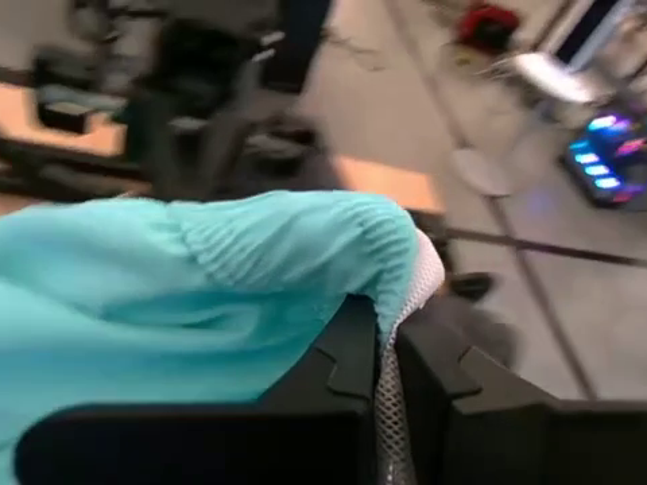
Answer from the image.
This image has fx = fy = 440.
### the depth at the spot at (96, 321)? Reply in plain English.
Its depth is about 0.13 metres.

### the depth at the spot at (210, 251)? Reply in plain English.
Its depth is about 0.12 metres.

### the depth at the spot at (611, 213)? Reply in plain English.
Its depth is about 2.74 metres.

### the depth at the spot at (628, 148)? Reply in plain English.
Its depth is about 2.62 metres.

